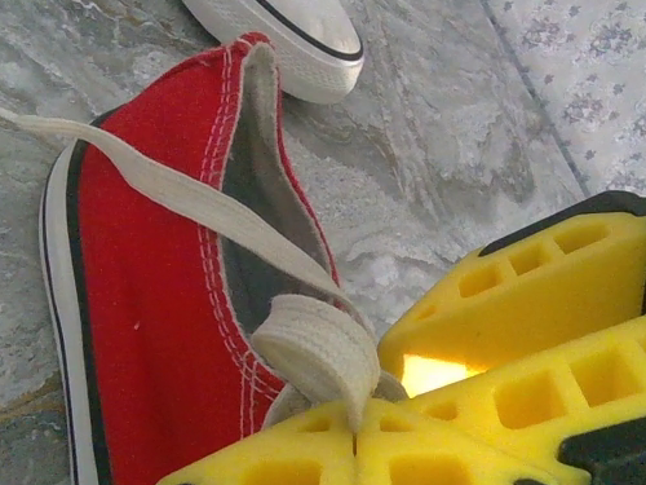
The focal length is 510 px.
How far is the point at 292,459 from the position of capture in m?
0.072

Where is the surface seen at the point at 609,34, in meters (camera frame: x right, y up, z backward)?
(0.359, 0.261, -0.614)

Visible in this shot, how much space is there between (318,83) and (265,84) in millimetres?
97

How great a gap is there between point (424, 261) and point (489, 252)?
169mm

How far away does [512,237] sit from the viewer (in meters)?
0.125

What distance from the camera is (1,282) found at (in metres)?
0.140

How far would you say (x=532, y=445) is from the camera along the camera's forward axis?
0.070 metres

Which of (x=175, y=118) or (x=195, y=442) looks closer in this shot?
(x=195, y=442)

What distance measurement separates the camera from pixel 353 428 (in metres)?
0.078

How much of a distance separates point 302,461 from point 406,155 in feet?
0.905

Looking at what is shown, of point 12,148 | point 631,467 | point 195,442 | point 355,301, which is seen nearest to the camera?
point 631,467

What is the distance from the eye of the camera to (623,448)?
2.47 inches

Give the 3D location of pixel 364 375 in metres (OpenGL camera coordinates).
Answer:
(0.006, -0.019, -0.074)

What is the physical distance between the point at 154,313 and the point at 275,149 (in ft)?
0.181

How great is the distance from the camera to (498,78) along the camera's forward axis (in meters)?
0.545

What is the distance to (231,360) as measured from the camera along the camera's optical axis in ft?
0.365

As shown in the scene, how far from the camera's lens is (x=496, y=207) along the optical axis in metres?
0.396

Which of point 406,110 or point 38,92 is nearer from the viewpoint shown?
point 38,92

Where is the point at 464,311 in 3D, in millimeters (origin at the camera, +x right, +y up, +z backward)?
(30, -15, -108)

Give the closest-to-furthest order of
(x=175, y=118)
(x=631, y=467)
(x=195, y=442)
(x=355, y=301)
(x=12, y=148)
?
(x=631, y=467)
(x=195, y=442)
(x=175, y=118)
(x=12, y=148)
(x=355, y=301)

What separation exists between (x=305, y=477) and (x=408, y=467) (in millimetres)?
15

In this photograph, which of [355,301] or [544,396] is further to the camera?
[355,301]

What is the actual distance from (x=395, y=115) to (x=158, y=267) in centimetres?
25.3
